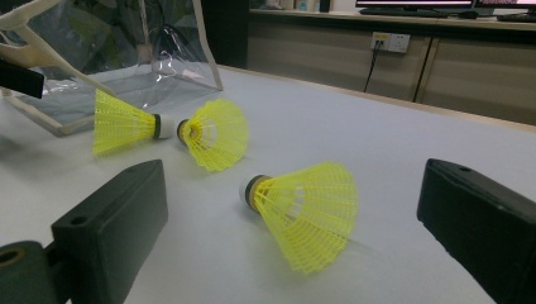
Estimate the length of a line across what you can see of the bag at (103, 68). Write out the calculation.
True size ≈ 24.0 cm
Opposite edges: (25, 68), (216, 68)
Size in pixels = 216 - 25 = 191 px
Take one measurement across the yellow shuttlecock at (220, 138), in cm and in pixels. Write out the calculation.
True size ≈ 6.1 cm
Opposite edges: (198, 109), (237, 160)
Size in pixels = sqrt((237 - 198)^2 + (160 - 109)^2) = 64 px
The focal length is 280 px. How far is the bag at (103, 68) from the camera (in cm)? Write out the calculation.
Depth = focal length * true size / size in pixels = 280 * 24.0 / 191 = 35.2 cm
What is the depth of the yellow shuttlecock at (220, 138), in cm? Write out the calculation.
Depth = focal length * true size / size in pixels = 280 * 6.1 / 64 = 26.7 cm
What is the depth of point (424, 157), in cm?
28.0
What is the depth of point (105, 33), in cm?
34.2
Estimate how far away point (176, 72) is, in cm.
41.9
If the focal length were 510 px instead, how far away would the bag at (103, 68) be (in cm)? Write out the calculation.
Depth = focal length * true size / size in pixels = 510 * 24.0 / 191 = 64.1 cm
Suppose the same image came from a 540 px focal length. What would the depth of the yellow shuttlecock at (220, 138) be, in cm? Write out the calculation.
Depth = focal length * true size / size in pixels = 540 * 6.1 / 64 = 51.5 cm
